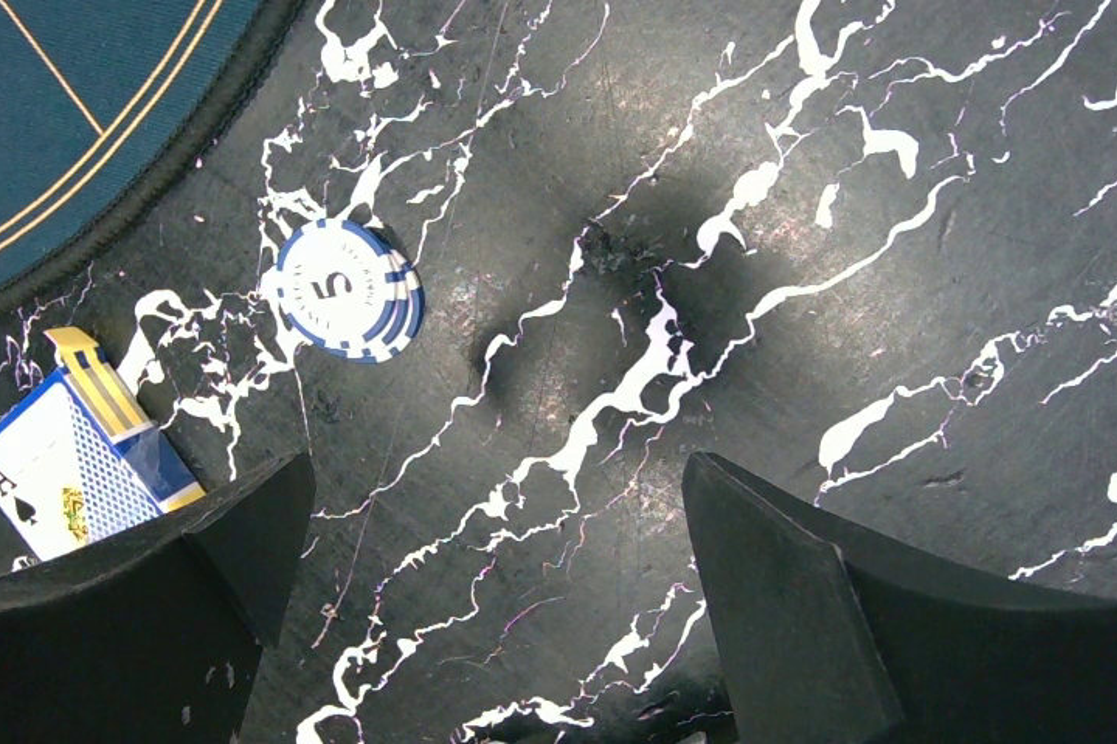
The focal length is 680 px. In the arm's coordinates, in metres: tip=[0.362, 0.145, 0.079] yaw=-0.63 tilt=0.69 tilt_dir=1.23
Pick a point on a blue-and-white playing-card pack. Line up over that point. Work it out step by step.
Blue-and-white playing-card pack: at (79, 458)
Where the gripper would land: (544, 396)
Offset right in the picture ≈ -0.161 m
Offset up in the picture ≈ -0.026 m
Picture right, in the arm's axes = (cos(yaw), sin(yaw)) = (cos(-0.63), sin(-0.63)) = (0.808, -0.589)
Picture up, in the arm's axes = (-sin(yaw), cos(yaw)) = (0.589, 0.808)
Move = offset right × picture right + offset up × picture up = -0.161 × (0.808, -0.589) + (-0.026) × (0.589, 0.808) = (-0.145, 0.074) m
New position = tip + move = (0.362, 0.145) + (-0.145, 0.074) = (0.217, 0.219) m
Length of the move = √((-0.145)² + 0.074²) = 0.163 m
Lined up before the move (within 0.02 m)? 0.163 ≥ 0.02, so no
